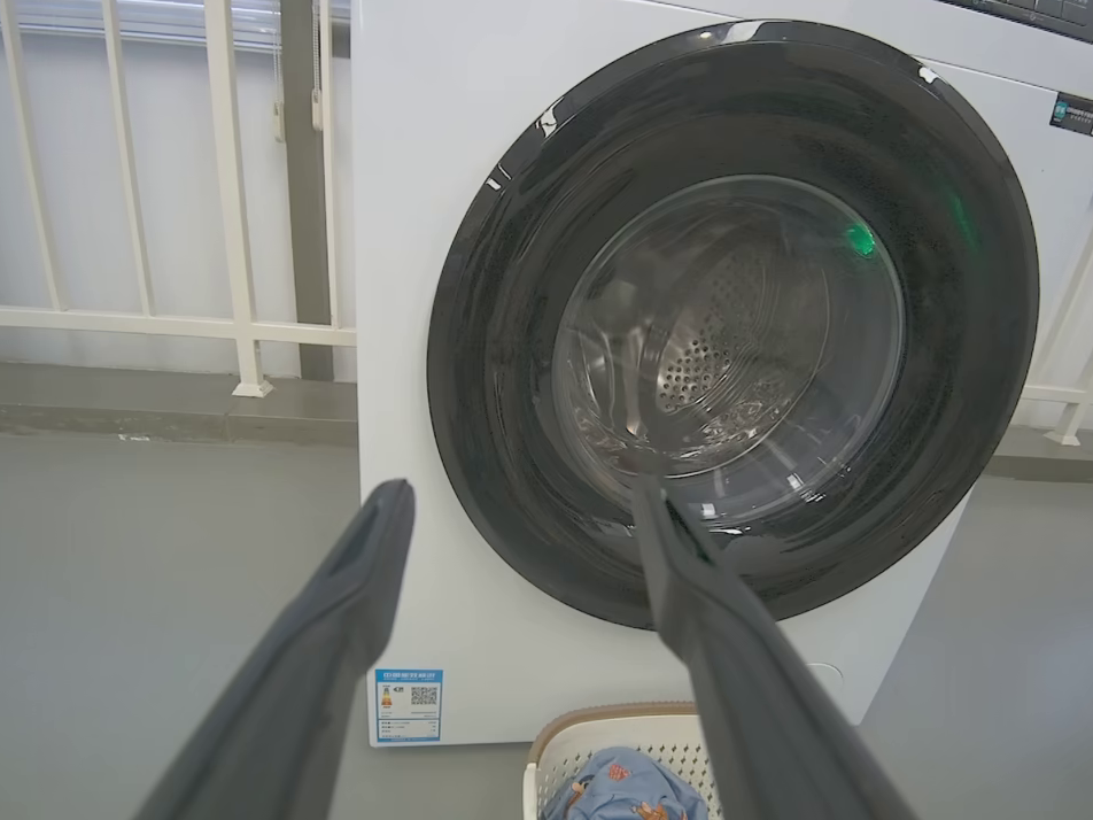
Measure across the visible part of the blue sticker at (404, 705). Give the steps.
Real size: about 6.0 cm
Endpoints: (376, 705), (441, 705)
Size in pixels = 441 - 376 = 65 px
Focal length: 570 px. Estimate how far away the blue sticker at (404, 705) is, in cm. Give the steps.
Distance from the camera = focal length * real size / size in pixels = 570 * 6.0 / 65 = 52.6 cm
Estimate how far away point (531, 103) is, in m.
0.355
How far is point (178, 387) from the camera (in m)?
1.125
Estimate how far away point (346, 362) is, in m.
1.071
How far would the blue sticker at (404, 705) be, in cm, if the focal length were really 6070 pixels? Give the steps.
Distance from the camera = focal length * real size / size in pixels = 6070 * 6.0 / 65 = 560.3 cm
